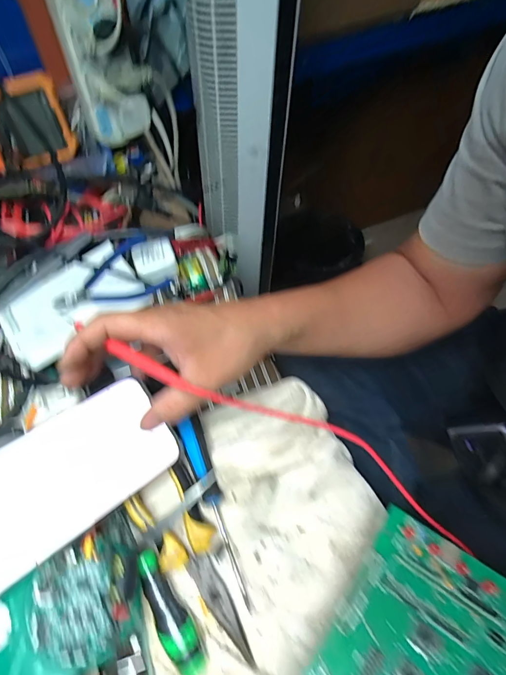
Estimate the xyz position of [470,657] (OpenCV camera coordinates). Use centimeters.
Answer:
(12.0, 18.0, 20.9)

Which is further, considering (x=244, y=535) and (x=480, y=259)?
(x=480, y=259)

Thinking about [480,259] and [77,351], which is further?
[480,259]

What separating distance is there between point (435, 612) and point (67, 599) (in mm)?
228

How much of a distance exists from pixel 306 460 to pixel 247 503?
60 mm

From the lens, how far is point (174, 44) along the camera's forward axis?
569 mm

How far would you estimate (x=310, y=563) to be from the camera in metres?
0.27

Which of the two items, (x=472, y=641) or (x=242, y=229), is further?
(x=242, y=229)

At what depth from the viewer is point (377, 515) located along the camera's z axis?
0.996ft

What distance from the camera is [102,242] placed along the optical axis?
0.39 metres

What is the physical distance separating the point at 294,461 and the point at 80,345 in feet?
0.63

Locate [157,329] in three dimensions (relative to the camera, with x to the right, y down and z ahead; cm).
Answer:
(-6.9, -0.5, 25.1)

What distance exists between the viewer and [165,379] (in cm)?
24.9

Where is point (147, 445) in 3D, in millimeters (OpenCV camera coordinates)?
(-84, 86, 273)

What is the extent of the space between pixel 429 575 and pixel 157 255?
371 millimetres

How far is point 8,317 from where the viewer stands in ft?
1.14

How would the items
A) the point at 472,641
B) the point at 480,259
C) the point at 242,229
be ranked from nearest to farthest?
the point at 472,641
the point at 480,259
the point at 242,229

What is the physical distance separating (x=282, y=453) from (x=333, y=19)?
727mm

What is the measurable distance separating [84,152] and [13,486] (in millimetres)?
452

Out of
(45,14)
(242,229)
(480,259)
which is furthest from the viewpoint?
(242,229)

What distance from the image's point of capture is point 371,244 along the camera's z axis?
1431mm

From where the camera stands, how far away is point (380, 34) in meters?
0.72

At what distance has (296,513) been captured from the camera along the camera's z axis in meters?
0.29
